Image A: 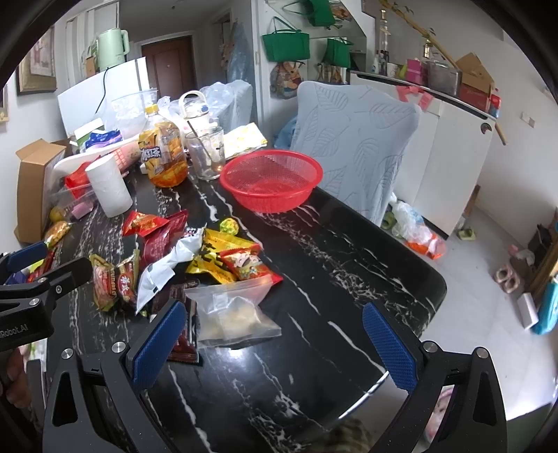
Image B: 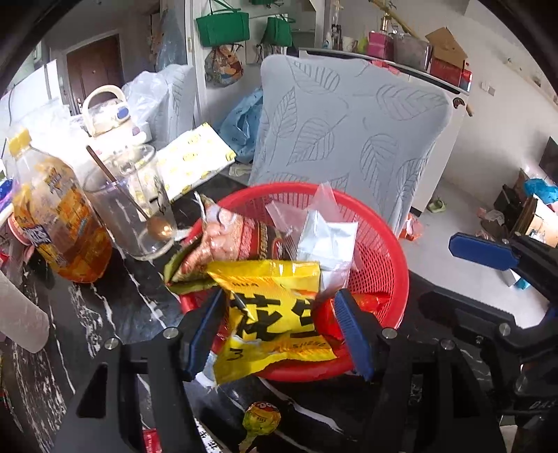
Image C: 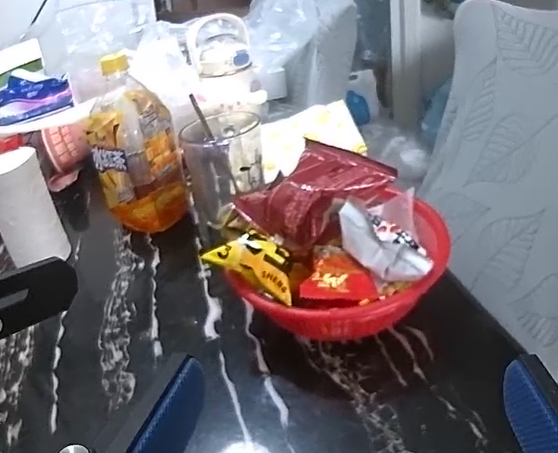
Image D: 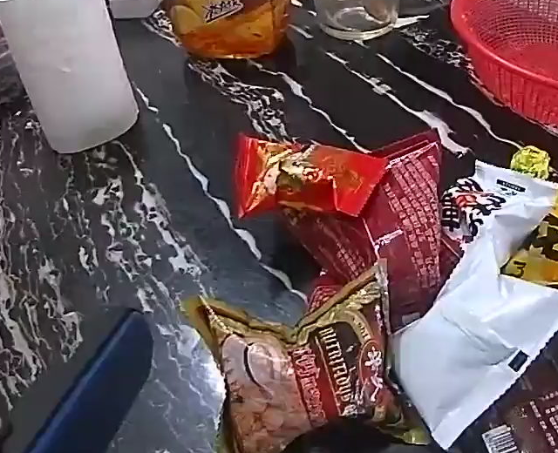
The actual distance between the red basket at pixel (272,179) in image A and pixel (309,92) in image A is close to 435 mm.
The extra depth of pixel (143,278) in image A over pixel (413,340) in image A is 148 mm.
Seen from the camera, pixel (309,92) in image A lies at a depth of 612 mm.
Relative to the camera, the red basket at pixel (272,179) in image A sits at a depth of 439 mm.
